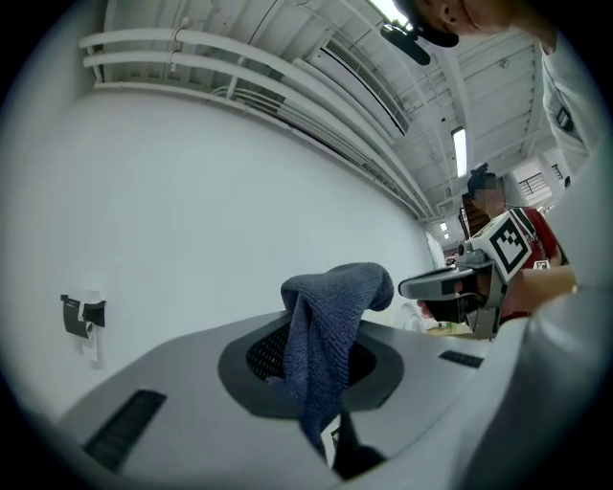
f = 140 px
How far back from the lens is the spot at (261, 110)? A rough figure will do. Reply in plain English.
The depth at the spot at (261, 110) is 98 centimetres.
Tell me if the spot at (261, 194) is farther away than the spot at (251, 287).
Yes
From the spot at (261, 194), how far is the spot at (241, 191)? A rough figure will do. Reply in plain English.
The straight-line distance between the spot at (261, 194) and the spot at (241, 191) is 11 centimetres.
